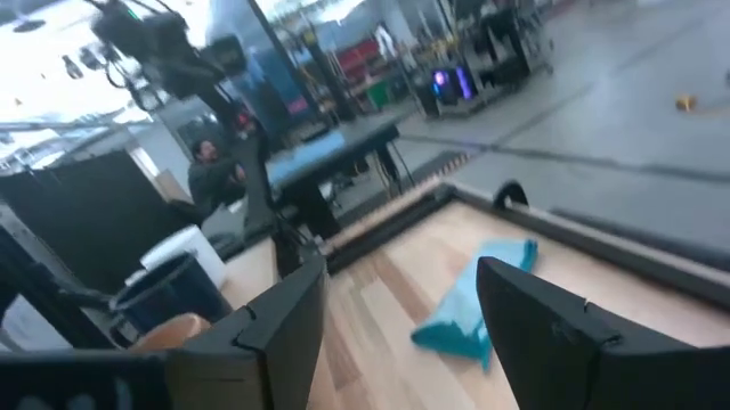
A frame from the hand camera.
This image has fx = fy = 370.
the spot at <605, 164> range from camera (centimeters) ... 232
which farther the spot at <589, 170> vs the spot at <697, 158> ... spot at <589, 170>
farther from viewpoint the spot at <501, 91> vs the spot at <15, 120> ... spot at <501, 91>
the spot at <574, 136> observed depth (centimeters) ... 288
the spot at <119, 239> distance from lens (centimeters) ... 306
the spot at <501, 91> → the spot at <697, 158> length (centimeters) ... 315
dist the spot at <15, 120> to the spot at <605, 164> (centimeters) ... 539
